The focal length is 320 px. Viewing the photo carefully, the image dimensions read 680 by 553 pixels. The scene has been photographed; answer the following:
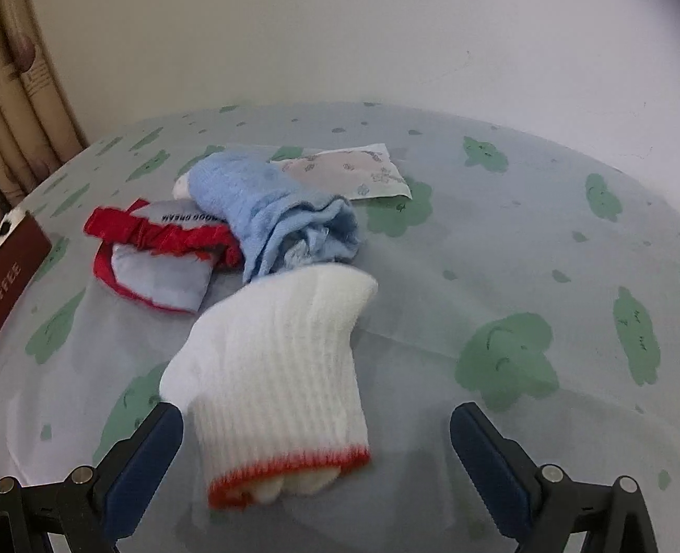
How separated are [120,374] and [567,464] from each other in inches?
8.57

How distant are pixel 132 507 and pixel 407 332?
128mm

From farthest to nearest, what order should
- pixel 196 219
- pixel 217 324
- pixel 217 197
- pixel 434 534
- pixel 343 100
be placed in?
pixel 343 100 → pixel 196 219 → pixel 217 197 → pixel 217 324 → pixel 434 534

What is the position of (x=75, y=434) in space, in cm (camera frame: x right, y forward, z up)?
(-13.7, 10.9, -7.8)

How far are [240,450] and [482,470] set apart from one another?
0.236 ft

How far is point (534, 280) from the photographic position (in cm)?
16.1

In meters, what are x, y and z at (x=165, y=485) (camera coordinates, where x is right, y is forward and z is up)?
(-0.071, 0.096, -0.084)

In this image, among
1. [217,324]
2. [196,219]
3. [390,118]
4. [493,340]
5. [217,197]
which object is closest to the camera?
[217,324]

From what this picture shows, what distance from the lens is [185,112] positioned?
453 millimetres

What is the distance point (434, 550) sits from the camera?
79 millimetres

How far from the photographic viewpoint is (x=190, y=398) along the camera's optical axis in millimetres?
103

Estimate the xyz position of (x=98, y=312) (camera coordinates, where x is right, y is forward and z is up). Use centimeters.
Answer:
(-15.5, 16.4, -1.9)

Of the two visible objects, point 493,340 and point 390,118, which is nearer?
point 493,340

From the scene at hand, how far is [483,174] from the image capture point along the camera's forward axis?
0.761 ft

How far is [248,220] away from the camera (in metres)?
0.143

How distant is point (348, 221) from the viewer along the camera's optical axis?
0.540ft

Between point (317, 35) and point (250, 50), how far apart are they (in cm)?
10.2

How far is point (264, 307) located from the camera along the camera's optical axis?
113mm

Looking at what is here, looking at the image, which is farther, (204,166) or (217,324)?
(204,166)

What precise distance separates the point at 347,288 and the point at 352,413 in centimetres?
4.4

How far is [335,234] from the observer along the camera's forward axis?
0.160 meters

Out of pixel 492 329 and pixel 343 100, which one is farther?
pixel 343 100

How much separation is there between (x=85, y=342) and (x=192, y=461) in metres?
0.113
